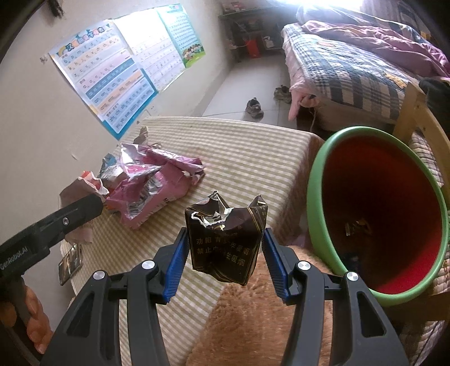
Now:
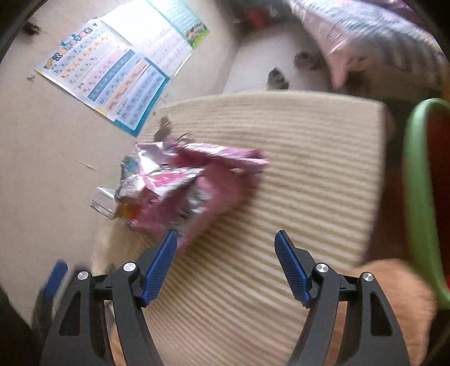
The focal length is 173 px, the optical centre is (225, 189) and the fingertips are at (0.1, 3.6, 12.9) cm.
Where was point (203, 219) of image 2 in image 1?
[155, 201]
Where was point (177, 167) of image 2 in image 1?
[144, 163]
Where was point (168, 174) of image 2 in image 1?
[137, 166]
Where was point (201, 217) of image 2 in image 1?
[153, 198]
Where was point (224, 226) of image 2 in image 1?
[170, 211]
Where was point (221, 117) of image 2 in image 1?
[186, 135]
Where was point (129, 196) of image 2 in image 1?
[108, 179]
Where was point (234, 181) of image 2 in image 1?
[181, 179]
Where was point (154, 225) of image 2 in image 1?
[122, 201]
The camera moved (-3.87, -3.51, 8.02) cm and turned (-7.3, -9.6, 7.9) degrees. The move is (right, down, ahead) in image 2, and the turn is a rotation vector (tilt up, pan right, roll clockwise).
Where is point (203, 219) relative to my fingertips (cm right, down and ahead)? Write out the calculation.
Match in image 1: (155, 201)
Lens distortion: small
Without the rotation = (155, 201) rotated by (7.3, 9.6, -7.9) degrees = (188, 186)
Shift in y = 186 - 219 = -33 px
Pixels from centre = 186 - 189 = -3 px
Depth = (focal length * move down - pixels from centre * move ahead) / shift = (173 * (-3.51) - (-3) * 8.02) / (-33) = (-607.23 - (-24.06)) / (-33) = -583.17 / (-33) = 17.7 cm
Right of the camera = (x - centre x) * depth / focal length = (203 - 225) * 17.7 / 173 = -2.3 cm
Down from the camera = (y - centre y) * depth / focal length = (219 - 189) * 17.7 / 173 = 3.1 cm
Offset = (right, down, depth) - fingertips = (-2.3, 3.1, 17.7) - (0.1, 3.6, 12.9) = (-2.4, -0.5, 4.8) cm
Between the fingers? no
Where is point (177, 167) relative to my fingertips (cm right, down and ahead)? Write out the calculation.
Match in image 1: (144, 163)
Lens distortion: small
Without the rotation = (144, 163) rotated by (7.3, 9.6, -7.9) degrees = (172, 151)
Shift in y = 151 - 167 = -16 px
Pixels from centre = 151 - 189 = -38 px
Depth = (focal length * move down - pixels from centre * move ahead) / shift = (173 * (-3.51) - (-38) * 8.02) / (-16) = (-607.23 - (-304.76)) / (-16) = -302.47 / (-16) = 18.9 cm
Right of the camera ~ -5.4 cm
Down from the camera ~ -2.5 cm
Offset = (right, down, depth) - fingertips = (-5.4, -2.5, 18.9) - (0.1, 3.6, 12.9) = (-5.5, -6.1, 6.0) cm
Between the fingers? no
